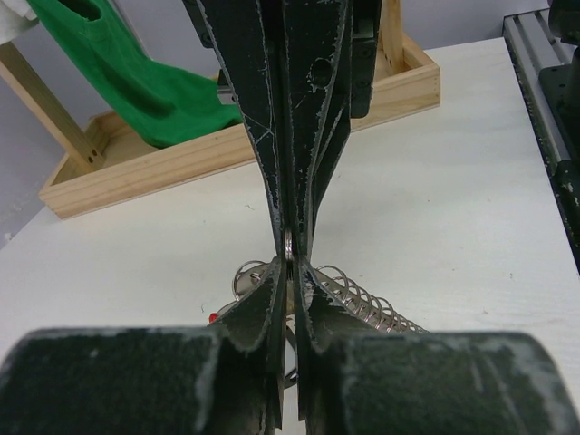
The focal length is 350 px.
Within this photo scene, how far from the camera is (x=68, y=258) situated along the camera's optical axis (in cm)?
45.1

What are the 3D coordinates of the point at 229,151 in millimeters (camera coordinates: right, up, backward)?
(-88, 87, -474)

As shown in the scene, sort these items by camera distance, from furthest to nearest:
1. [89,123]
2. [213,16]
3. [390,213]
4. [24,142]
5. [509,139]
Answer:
[89,123] > [24,142] > [509,139] > [390,213] > [213,16]

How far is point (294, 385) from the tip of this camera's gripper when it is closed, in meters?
0.152

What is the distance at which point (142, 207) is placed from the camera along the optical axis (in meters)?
0.487

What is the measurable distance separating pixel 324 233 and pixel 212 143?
0.207 metres

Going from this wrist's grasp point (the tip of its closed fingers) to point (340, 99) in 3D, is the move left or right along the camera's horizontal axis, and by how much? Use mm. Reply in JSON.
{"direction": "right", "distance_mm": 22}

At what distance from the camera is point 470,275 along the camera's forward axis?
28.2cm

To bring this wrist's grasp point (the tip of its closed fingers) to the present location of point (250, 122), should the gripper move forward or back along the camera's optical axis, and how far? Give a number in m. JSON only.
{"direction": "back", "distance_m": 0.019}

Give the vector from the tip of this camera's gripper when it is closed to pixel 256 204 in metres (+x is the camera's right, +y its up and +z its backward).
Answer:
(-0.044, 0.034, -0.273)

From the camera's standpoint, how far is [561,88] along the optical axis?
1.311ft

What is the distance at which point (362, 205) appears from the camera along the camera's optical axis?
0.370 metres

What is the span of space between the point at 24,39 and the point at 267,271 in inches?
28.08

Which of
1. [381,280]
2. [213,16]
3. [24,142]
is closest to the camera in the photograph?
[213,16]

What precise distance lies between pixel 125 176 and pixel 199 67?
0.400 meters

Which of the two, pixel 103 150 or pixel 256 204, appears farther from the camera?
pixel 103 150

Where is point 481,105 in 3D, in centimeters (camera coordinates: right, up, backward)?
(23.2, 13.8, -43.6)

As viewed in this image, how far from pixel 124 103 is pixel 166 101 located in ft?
0.400

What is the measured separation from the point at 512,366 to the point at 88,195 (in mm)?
563

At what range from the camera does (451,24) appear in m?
0.607

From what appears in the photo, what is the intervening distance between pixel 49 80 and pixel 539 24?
0.815 m

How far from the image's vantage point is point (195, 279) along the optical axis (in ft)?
1.192

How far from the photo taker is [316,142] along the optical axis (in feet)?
0.430

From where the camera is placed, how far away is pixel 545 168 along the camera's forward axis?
1.111ft

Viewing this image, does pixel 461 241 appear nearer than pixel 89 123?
Yes

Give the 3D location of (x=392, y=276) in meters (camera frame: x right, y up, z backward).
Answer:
(0.083, -0.051, -0.301)

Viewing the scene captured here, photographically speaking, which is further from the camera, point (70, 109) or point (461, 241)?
point (70, 109)
